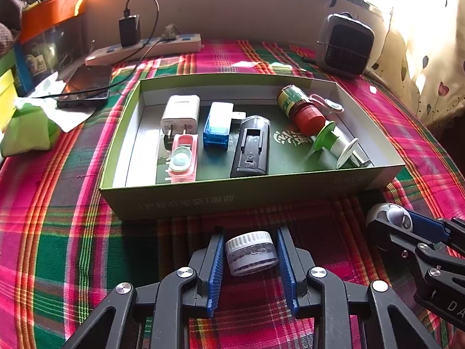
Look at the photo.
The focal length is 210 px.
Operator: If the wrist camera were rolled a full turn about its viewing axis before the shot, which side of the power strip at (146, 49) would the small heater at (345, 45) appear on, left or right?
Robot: right
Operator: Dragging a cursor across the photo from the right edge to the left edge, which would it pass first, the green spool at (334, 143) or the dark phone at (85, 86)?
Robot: the green spool
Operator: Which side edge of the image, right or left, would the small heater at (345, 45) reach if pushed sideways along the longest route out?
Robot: left
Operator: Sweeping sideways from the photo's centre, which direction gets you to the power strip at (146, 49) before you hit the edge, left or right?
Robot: left
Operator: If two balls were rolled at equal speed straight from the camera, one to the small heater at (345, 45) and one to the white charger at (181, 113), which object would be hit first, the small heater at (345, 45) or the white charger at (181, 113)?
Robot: the white charger
